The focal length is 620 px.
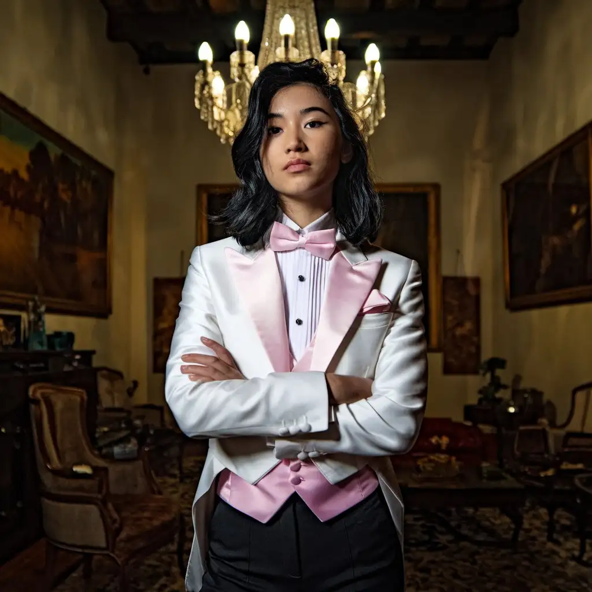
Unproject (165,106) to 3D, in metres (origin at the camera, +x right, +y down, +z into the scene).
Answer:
(-1.74, -2.54, 8.35)

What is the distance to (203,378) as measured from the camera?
1270 millimetres

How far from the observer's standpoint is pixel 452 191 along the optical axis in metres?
8.13

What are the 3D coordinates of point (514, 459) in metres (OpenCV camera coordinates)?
(1.74, 1.30, 4.98)

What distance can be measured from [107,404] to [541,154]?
5205 millimetres

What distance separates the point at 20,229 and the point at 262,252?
436cm

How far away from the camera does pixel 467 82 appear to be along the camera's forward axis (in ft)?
27.2

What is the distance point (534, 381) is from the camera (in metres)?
6.68

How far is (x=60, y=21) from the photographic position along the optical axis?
5.98m

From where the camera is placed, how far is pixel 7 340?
4.57 metres

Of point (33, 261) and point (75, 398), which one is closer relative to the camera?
point (75, 398)

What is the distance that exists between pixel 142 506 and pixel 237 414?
2.57 m

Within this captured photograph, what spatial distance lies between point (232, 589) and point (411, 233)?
23.7 feet

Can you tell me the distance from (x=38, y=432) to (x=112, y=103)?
200 inches

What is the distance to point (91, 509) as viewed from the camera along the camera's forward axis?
3.01 metres

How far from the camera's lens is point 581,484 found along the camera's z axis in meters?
3.85

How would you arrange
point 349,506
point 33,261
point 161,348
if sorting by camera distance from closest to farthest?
point 349,506, point 33,261, point 161,348

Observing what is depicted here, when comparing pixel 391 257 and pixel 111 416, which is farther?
pixel 111 416

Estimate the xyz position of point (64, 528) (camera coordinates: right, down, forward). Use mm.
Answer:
(-1142, 1147, 3080)

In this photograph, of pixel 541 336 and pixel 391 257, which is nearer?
pixel 391 257

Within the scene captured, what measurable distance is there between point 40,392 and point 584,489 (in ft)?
10.6

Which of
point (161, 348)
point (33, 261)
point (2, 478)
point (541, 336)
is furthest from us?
point (161, 348)

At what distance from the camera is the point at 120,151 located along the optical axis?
766cm
